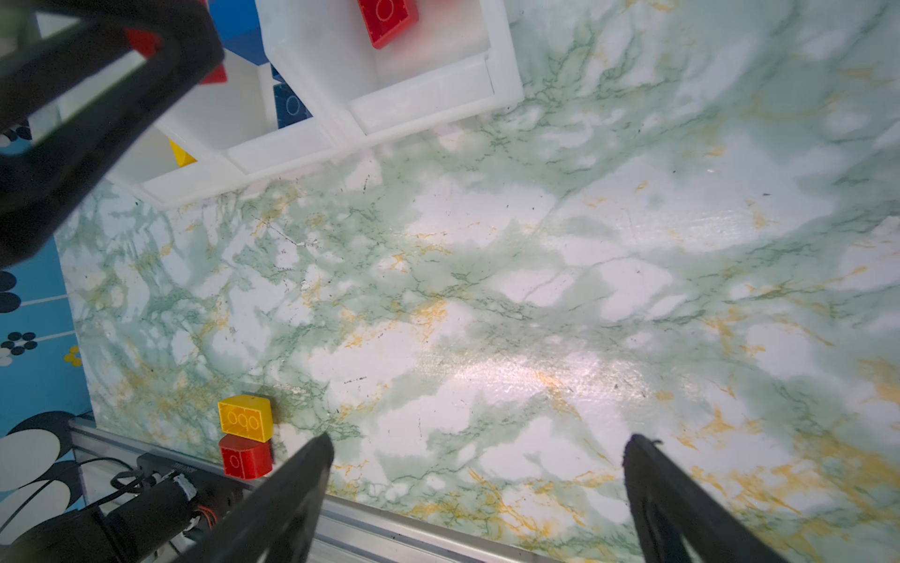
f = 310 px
With the wrist camera held in place, toward which side should the yellow lego at (245, 411) be moved to centre it horizontally in the image? Return JSON. Answer: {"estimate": "right"}
Does a forward translation of 10 cm leave the gripper's fingertips short of the point level with the red lego brick at (245, 454)? Return JSON. Answer: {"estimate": true}
gripper close to the red lego brick at (245, 454): should it move right or left to back off? Return JSON. Answer: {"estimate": "right"}
